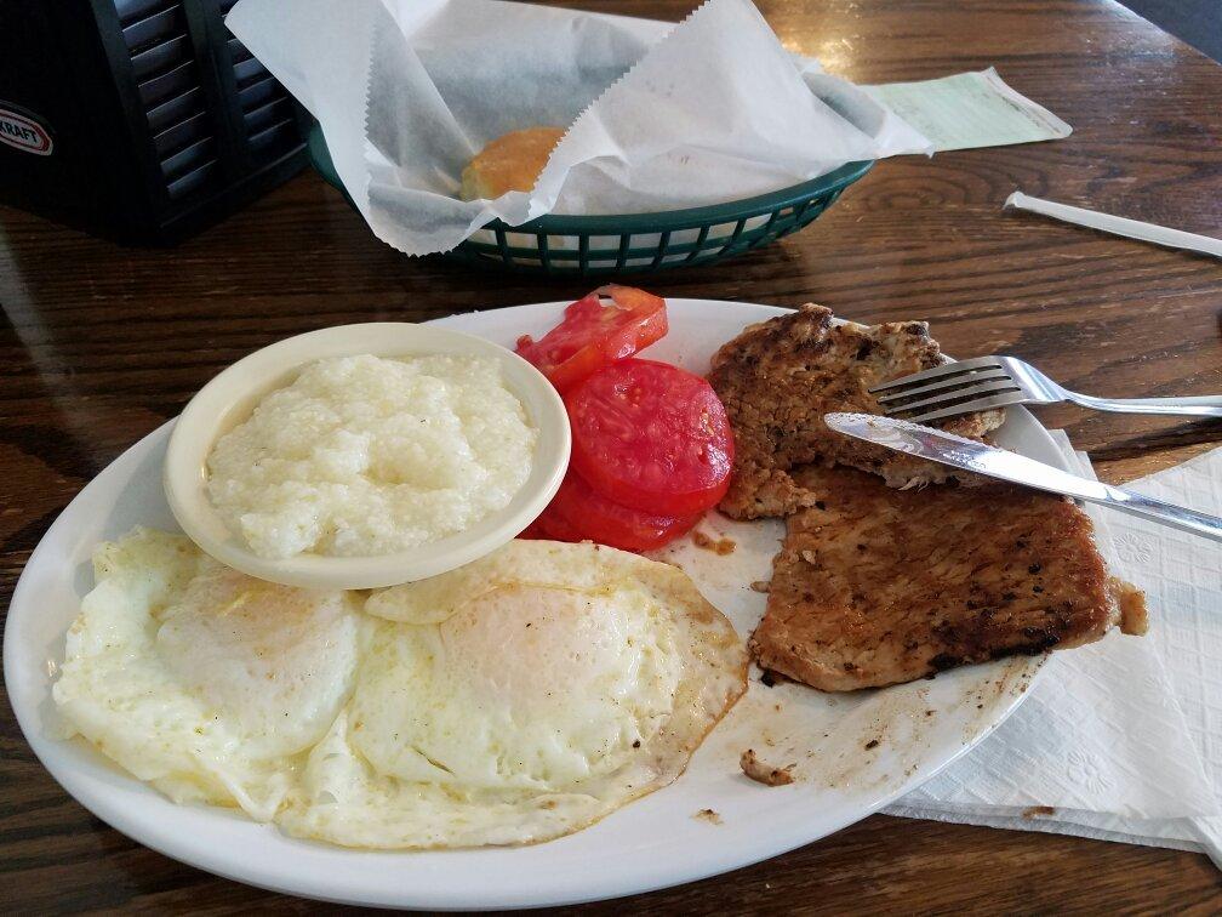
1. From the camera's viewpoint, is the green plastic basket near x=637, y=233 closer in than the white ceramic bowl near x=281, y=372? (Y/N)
N
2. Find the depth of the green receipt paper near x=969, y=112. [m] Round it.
0.58 meters
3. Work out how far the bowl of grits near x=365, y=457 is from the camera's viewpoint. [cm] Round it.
30 centimeters
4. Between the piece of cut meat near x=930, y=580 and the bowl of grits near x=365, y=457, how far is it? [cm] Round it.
15 centimeters
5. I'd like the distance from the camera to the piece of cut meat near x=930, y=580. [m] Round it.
0.32 meters
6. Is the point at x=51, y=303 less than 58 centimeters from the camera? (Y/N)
Y
